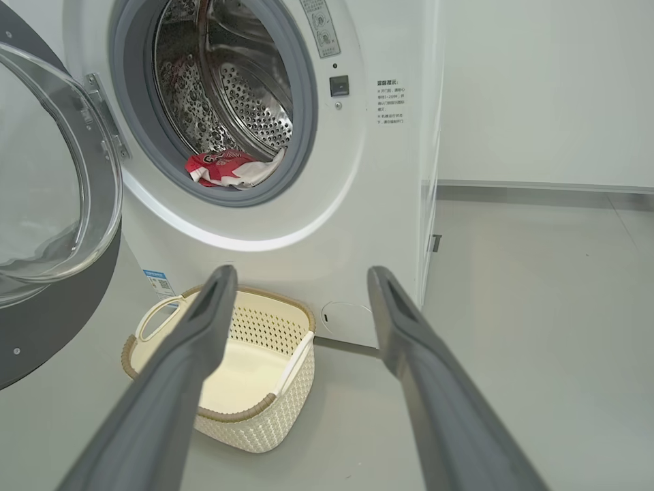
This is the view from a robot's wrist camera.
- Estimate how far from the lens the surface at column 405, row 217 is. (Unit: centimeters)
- 44.2cm.
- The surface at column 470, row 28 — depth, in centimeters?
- 78.9cm.
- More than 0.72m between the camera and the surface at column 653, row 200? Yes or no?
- Yes.
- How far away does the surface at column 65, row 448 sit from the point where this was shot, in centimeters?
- 48.1cm.
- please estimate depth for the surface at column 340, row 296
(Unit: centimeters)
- 55.4cm.
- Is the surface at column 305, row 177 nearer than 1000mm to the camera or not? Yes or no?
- Yes.
